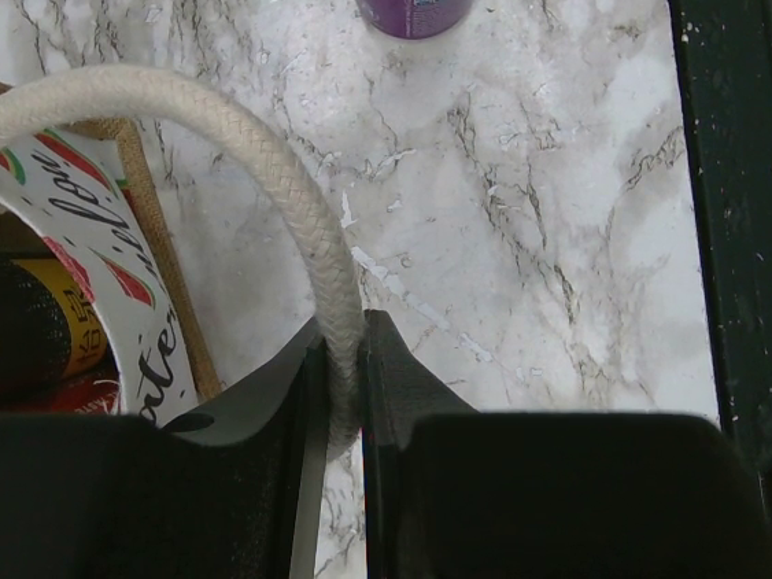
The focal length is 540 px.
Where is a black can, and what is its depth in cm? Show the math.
Position in the image: (15, 325)
Opposite edges: (19, 257), (19, 394)
Size in pixels = 394 − 257 = 137 px
Actual size ≈ 4.9 cm
Depth = focal length × actual size ÷ size in pixels = 540 × 4.9 ÷ 137 = 19.3 cm
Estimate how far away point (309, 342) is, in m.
0.116
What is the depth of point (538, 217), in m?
0.274
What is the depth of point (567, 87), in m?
0.276
